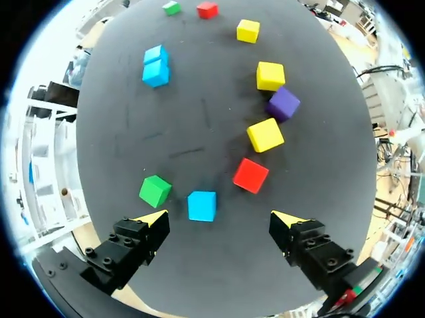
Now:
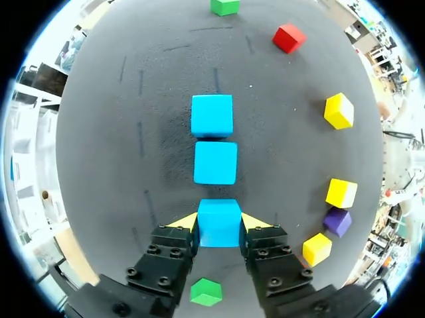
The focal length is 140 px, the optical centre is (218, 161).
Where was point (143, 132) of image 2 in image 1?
[129, 78]
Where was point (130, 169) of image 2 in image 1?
[120, 98]
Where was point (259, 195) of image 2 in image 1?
[187, 88]
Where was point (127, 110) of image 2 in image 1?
[122, 72]
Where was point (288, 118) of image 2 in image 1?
[205, 46]
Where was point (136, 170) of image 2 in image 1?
[123, 97]
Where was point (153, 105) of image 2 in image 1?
[134, 66]
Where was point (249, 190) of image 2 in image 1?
[180, 86]
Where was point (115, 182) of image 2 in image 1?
[112, 109]
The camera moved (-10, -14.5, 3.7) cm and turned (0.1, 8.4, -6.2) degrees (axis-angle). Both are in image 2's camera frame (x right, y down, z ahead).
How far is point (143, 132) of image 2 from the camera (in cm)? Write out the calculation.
Match in image 1: (129, 78)
Lens distortion: too large to triangulate
Depth by eye: about 12.6 cm
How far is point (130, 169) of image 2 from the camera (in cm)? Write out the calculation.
Match in image 1: (120, 98)
Lens distortion: too large to triangulate
Depth by eye: about 12.7 cm
